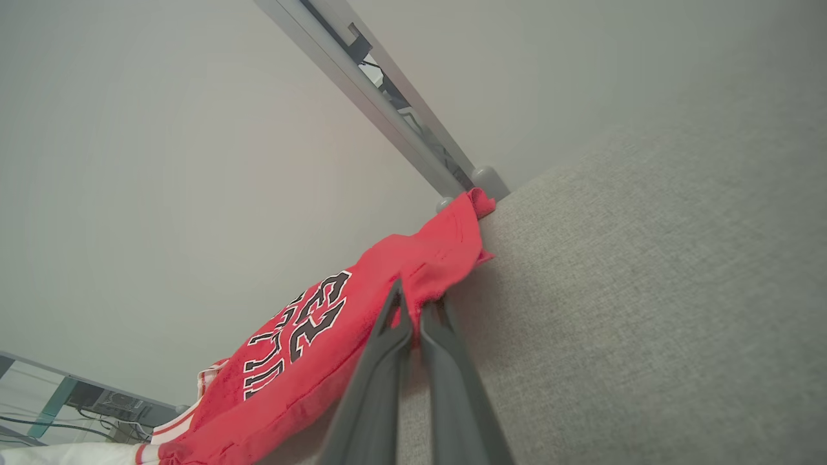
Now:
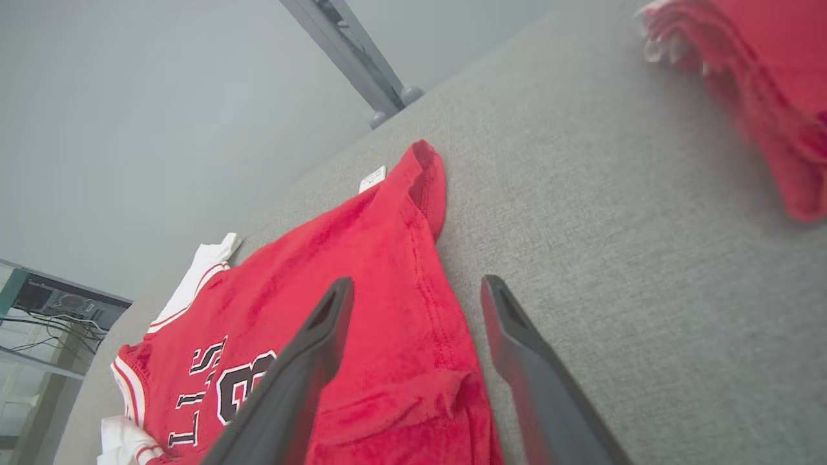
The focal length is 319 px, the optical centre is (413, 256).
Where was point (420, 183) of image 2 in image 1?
moved
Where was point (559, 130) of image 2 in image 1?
out of view
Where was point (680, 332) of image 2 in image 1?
out of view
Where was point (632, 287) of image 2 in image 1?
out of view
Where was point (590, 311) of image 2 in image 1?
out of view
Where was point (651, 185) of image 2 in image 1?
out of view
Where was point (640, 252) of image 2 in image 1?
out of view
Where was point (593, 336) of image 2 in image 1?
out of view
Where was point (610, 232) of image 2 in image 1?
out of view
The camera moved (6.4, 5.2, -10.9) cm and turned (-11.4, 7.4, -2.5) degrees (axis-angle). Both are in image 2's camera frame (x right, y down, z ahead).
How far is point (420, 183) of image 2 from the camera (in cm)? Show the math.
Same point in image 1: it moved, so can't triangulate
Estimated depth ≈ 22.3 cm
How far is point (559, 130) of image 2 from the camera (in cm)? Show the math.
Same point in image 1: out of view, so can't triangulate
Estimated depth ≈ 20.5 cm
